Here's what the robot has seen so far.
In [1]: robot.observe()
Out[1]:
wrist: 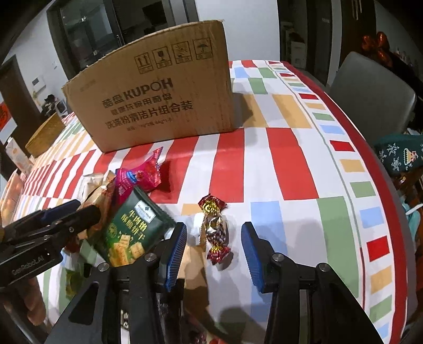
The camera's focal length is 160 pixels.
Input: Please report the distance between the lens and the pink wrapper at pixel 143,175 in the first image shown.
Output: approximately 15.9 centimetres
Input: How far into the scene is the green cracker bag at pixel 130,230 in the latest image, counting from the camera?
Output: approximately 12.3 centimetres
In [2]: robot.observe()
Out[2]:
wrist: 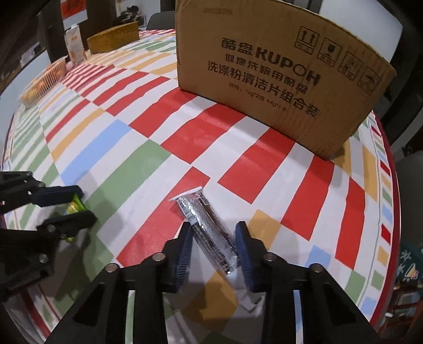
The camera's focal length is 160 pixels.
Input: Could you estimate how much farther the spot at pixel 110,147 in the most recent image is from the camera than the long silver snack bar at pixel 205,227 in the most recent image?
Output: approximately 4.0 centimetres
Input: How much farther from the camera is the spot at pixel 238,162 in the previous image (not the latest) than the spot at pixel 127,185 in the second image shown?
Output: 4.4 centimetres
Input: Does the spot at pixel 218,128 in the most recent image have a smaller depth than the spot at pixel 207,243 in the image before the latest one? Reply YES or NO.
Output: NO
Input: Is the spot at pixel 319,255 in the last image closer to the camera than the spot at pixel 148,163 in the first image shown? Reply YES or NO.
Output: YES
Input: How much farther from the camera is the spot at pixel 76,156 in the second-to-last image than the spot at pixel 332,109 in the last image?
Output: 15.6 centimetres
